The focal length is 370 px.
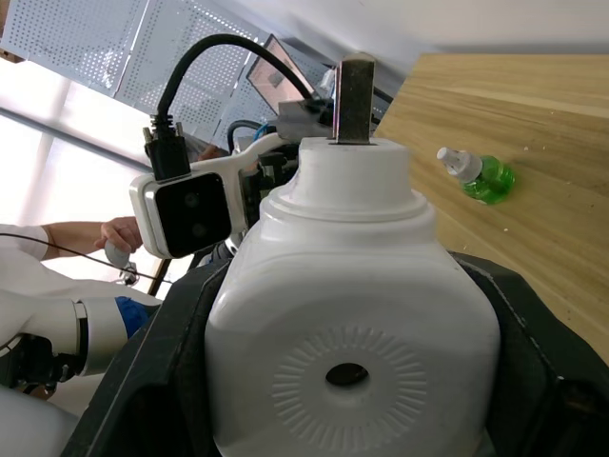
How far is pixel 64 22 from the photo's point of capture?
4.047 ft

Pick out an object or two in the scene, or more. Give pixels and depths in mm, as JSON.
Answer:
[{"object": "spare green bottle", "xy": [480, 175], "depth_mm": 367}]

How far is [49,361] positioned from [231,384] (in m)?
0.34

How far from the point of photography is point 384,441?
0.246 ft

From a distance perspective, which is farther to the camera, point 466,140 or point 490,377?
point 466,140

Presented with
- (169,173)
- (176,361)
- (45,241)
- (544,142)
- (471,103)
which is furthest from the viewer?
(45,241)

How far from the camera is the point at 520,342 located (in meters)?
0.06

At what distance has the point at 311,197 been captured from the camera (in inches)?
2.85

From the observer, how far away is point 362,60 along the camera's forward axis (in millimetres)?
75

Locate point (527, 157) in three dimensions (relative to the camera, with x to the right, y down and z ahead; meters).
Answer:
(0.231, -0.074, 0.382)

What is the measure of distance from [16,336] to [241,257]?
0.34 m

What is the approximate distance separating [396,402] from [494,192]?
1.170 ft

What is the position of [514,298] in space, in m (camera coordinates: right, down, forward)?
(0.040, 0.013, 0.070)

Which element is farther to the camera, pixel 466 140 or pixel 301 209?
pixel 466 140

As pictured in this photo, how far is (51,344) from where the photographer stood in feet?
1.07

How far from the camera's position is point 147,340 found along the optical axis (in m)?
0.06

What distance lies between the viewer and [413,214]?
0.235ft

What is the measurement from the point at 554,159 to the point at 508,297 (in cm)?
36.0
